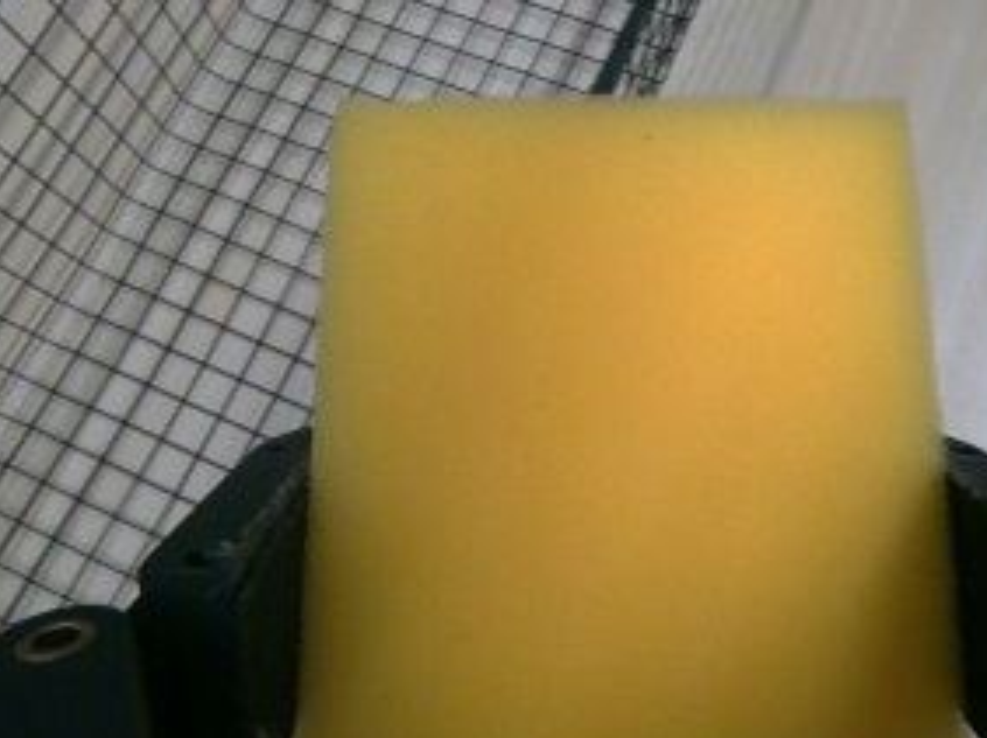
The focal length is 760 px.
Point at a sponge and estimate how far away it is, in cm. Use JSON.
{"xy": [624, 473], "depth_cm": 7.7}
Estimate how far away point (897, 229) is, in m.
0.08
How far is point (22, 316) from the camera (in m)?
0.24
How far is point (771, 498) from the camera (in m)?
0.08
